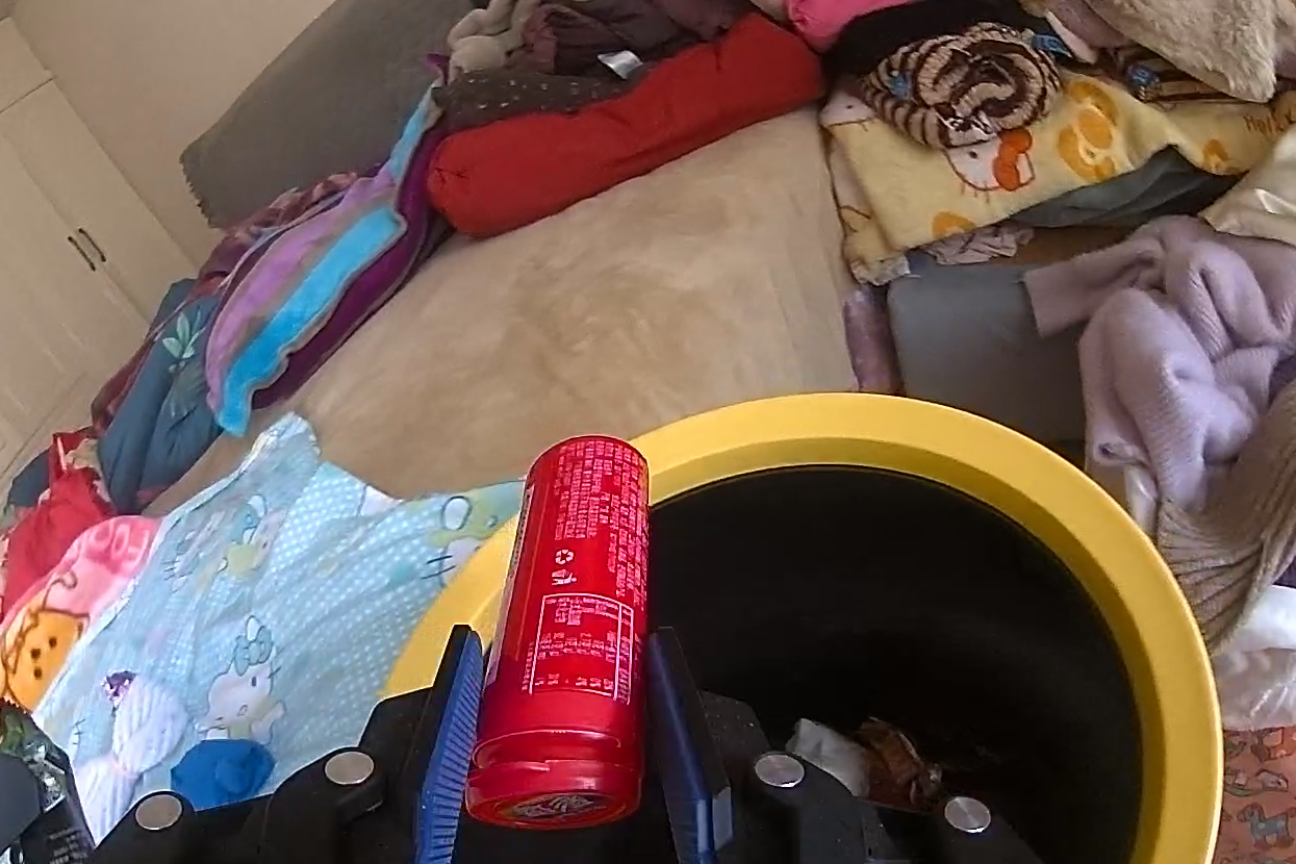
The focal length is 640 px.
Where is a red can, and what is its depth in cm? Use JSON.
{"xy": [559, 734], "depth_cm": 10.2}
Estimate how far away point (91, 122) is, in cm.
203.5
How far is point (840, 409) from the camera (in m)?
0.221
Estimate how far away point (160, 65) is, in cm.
170.2
